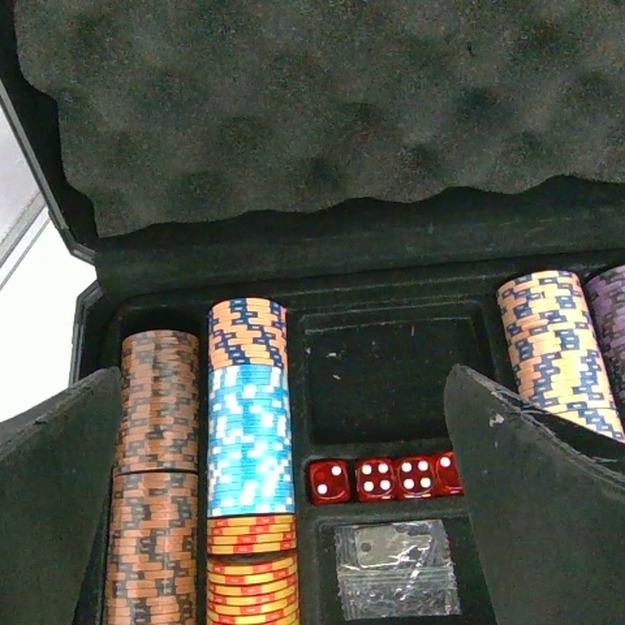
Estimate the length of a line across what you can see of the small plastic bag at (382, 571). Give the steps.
Actual size ~ 5.2 cm
Edges: (337, 575), (451, 566)
Apparent size = sqrt((451 - 337)**2 + (575 - 566)**2) = 114 px
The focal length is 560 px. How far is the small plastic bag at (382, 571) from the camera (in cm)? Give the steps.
Distance from the camera = focal length * actual size / apparent size = 560 * 5.2 / 114 = 25.5 cm
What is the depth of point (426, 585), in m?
0.253
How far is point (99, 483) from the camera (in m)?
0.132
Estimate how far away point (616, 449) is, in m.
0.091
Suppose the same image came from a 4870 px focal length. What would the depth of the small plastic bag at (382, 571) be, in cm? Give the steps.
Distance from the camera = focal length * actual size / apparent size = 4870 * 5.2 / 114 = 222.1 cm
